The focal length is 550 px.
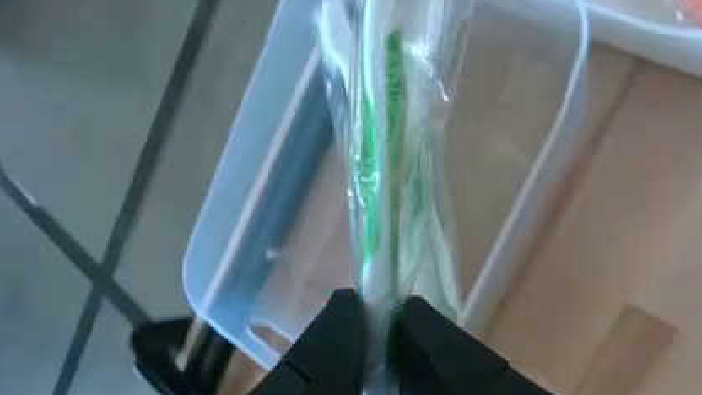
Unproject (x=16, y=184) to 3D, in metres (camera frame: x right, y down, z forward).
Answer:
(-1.281, -0.048, 2.024)

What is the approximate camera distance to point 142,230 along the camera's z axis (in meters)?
1.64

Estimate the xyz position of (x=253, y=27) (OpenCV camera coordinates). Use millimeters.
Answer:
(-263, -455, 1481)

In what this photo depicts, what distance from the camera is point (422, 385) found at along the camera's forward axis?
8.0 centimetres

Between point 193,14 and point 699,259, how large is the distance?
1.60 metres

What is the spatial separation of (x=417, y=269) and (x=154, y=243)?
5.329ft

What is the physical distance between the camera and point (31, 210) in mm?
1954

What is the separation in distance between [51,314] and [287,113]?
1.92 m

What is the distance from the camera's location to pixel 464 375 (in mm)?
71

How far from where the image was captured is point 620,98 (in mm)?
260

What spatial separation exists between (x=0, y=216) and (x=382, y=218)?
7.853 feet

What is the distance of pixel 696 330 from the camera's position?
237 mm

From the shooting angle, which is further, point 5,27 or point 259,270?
point 5,27

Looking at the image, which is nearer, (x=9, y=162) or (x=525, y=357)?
(x=525, y=357)

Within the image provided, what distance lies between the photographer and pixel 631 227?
0.25 m

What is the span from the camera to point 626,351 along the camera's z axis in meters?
0.25

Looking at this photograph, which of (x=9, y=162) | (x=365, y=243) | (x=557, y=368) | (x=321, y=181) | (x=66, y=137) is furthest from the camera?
(x=9, y=162)

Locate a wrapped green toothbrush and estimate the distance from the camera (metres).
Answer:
(372, 149), 0.104 metres
